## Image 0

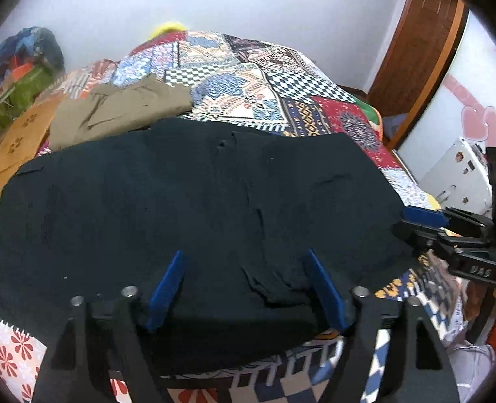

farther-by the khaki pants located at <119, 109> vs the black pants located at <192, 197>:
12 centimeters
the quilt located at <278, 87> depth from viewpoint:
36 centimeters
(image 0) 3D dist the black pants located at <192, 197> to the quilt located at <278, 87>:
33 centimeters
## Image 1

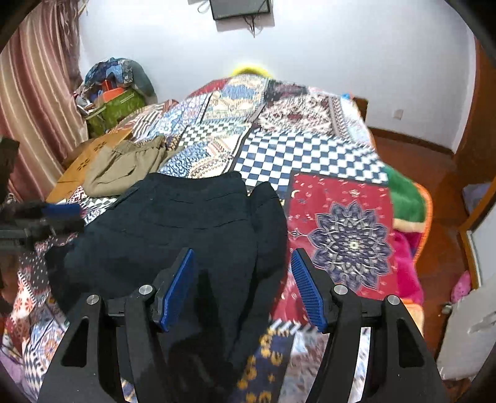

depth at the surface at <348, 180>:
26 centimeters
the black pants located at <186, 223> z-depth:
21 centimeters
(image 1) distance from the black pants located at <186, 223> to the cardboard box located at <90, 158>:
80 centimeters
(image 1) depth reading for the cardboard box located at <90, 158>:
65 centimeters
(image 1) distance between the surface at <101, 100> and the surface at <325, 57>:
176 centimeters
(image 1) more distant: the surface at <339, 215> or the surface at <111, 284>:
The surface at <339, 215>
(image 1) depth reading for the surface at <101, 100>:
107 centimeters
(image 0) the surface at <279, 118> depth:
31 centimeters
